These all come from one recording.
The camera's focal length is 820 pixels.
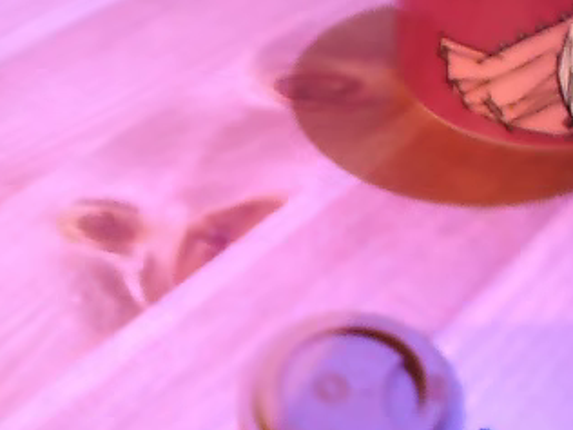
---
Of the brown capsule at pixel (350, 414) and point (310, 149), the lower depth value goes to the brown capsule at pixel (350, 414).
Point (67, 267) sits 17 cm from the camera.
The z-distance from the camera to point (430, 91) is 20 cm.
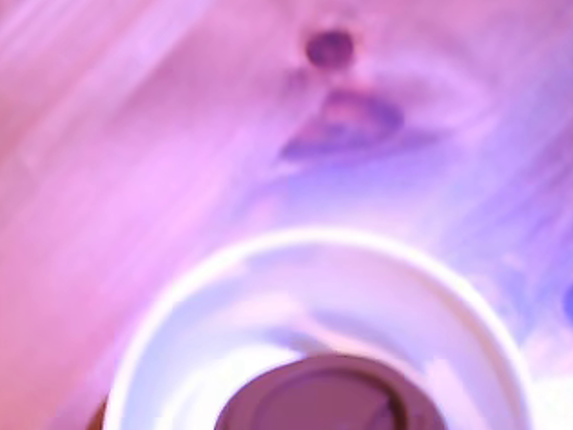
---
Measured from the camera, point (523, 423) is 15 cm away.
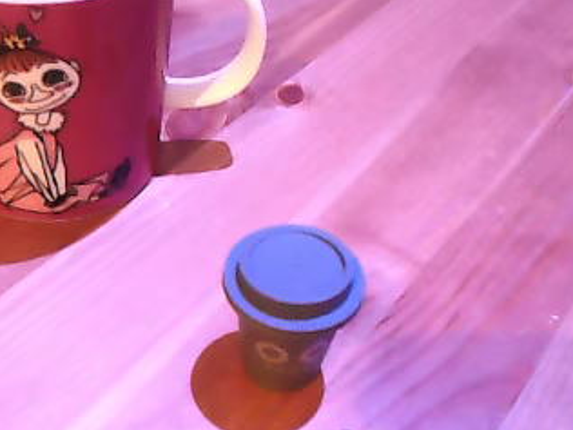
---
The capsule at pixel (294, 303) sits 20 cm from the camera.
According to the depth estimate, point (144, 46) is 24 cm from the camera.
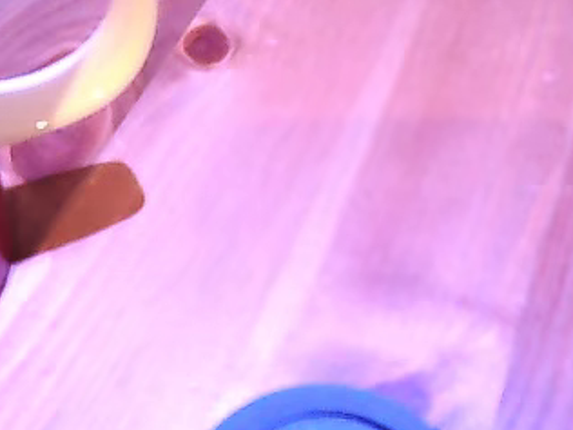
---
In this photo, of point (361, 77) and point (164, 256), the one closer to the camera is point (164, 256).
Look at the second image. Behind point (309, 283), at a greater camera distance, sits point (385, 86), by 9 cm.
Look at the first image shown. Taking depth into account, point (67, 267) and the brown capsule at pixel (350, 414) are 8 cm apart.
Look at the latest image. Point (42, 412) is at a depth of 14 cm.
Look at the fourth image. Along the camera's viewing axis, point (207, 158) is 18 cm out.
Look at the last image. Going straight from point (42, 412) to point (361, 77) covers 11 cm.
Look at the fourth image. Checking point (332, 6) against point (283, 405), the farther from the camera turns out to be point (332, 6).
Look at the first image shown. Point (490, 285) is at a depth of 16 cm.
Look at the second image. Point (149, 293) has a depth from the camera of 23 cm.
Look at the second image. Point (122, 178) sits 24 cm from the camera.
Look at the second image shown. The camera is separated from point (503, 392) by 16 cm.
